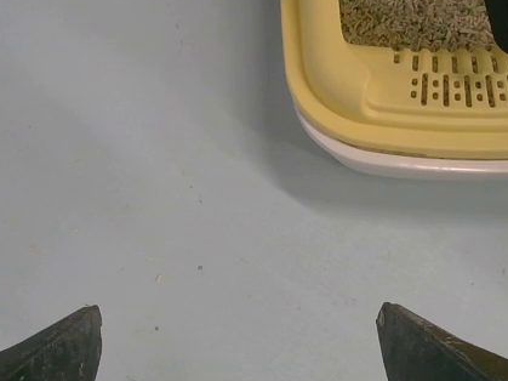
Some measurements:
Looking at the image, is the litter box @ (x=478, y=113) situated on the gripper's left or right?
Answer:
Right.
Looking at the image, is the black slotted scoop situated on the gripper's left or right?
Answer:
Right.
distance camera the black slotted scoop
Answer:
About 25.0 centimetres.
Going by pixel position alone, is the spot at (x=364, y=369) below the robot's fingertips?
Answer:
Yes.
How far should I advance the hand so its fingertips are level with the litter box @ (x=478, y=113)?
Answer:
About 16.4 centimetres.
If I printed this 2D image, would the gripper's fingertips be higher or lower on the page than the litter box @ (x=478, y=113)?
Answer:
Lower.
